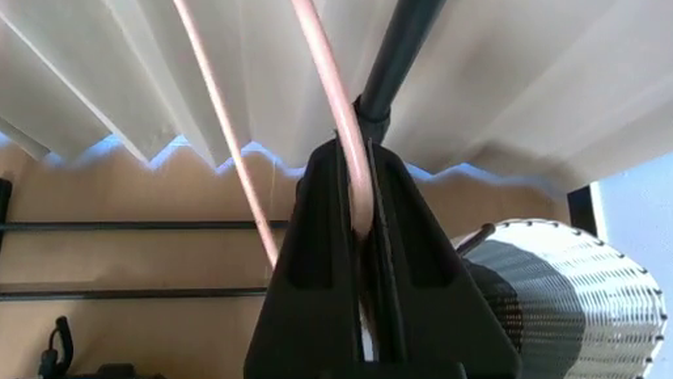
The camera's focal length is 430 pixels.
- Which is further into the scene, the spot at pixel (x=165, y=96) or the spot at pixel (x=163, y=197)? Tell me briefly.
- The spot at pixel (x=163, y=197) sits farther back.
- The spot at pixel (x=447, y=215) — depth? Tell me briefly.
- Somewhere near 111.1 centimetres.
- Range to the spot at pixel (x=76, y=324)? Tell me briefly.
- Somewhere near 91.2 centimetres.
